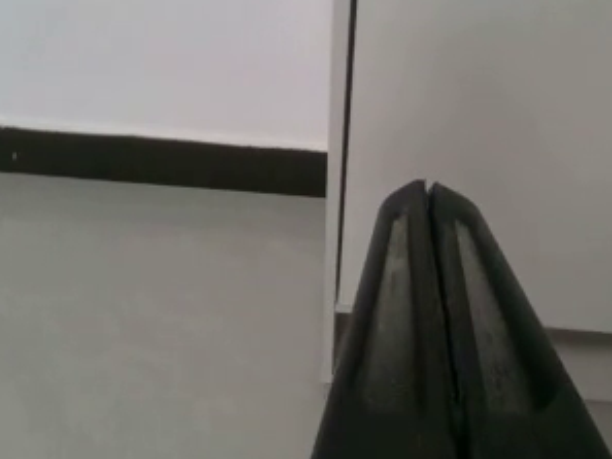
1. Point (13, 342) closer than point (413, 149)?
no
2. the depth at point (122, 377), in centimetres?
63.3 cm
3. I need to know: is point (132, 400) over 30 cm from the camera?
yes
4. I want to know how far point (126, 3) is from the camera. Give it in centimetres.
62.5 cm
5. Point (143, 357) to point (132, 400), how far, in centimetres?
4.3 cm
